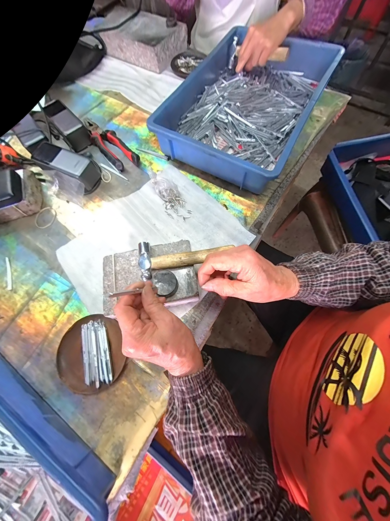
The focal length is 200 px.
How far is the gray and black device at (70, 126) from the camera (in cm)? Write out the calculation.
Opposite edges: (44, 106), (87, 147)
Physical span across the line of sight: about 14.9 cm
Span in the image = sqrt((87 - 44)^2 + (147 - 106)^2) = 59 px
Depth = focal length * physical span / span in the image = 200 * 14.9 / 59 = 50.5 cm
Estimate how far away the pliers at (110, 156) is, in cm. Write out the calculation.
Opposite edges: (89, 119), (138, 167)
Physical span across the line of sight: about 16.9 cm
Span in the image = sqrt((138 - 89)^2 + (167 - 119)^2) = 69 px
Depth = focal length * physical span / span in the image = 200 * 16.9 / 69 = 49.0 cm
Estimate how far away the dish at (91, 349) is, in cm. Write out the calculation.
Opposite edges: (92, 314), (92, 394)
Physical span across the line of sight: about 13.3 cm
Span in the image = 394 - 314 = 80 px
Depth = focal length * physical span / span in the image = 200 * 13.3 / 80 = 33.2 cm
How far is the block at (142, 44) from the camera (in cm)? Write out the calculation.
Opposite edges: (102, 22), (185, 49)
Physical span across the line of sight: about 27.1 cm
Span in the image = sqrt((185 - 102)^2 + (49 - 22)^2) = 87 px
Depth = focal length * physical span / span in the image = 200 * 27.1 / 87 = 62.3 cm
